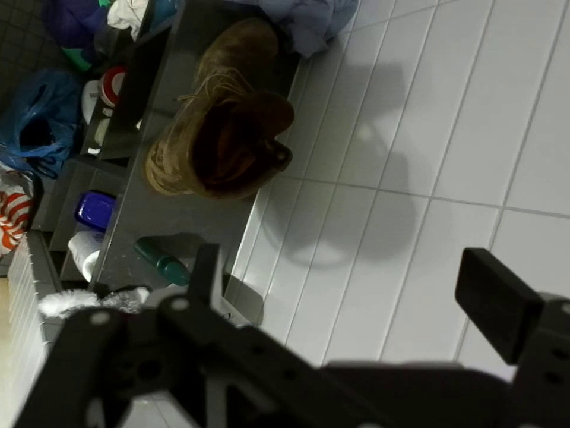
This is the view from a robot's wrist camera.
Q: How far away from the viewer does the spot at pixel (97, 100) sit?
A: The depth is 107.9 cm.
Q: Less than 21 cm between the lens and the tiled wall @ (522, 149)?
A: no
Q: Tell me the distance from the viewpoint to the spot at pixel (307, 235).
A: Looks like 58.8 cm.
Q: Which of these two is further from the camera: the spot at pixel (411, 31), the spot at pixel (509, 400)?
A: The more distant is the spot at pixel (411, 31).
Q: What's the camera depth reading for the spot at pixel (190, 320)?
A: 10.6 cm or so.
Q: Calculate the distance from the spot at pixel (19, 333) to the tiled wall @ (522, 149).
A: Around 88.4 cm, point to point.
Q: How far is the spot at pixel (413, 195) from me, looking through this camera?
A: Maybe 46.6 cm.
